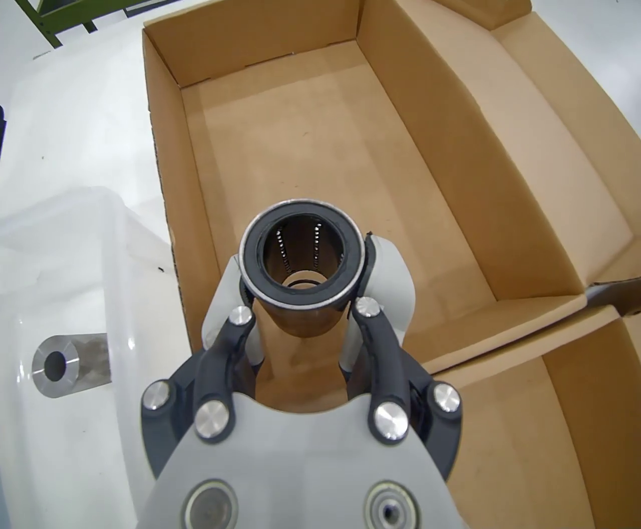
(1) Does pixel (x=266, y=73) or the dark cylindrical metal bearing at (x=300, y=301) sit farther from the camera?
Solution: pixel (x=266, y=73)
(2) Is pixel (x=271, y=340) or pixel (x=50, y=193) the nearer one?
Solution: pixel (x=271, y=340)
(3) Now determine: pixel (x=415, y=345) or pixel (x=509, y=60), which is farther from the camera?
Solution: pixel (x=509, y=60)
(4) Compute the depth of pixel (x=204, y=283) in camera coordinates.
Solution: 15.6 cm
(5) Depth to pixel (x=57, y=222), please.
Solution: 12.1 cm
